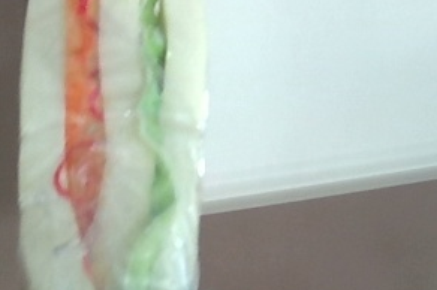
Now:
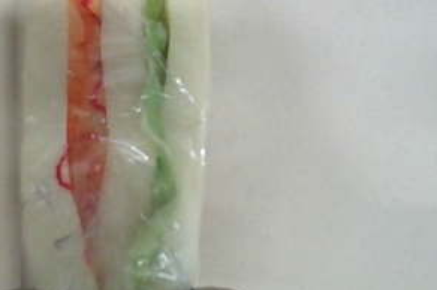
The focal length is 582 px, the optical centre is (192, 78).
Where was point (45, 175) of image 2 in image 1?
moved
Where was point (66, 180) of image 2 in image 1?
moved
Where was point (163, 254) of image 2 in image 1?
moved
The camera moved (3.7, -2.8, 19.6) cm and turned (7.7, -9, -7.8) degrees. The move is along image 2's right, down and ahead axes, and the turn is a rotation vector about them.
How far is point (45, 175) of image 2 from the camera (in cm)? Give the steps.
Match in image 1: it moved, so can't triangulate
Estimated depth: about 14.3 cm
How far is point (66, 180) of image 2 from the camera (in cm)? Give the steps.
Match in image 1: it moved, so can't triangulate
Estimated depth: about 14.2 cm
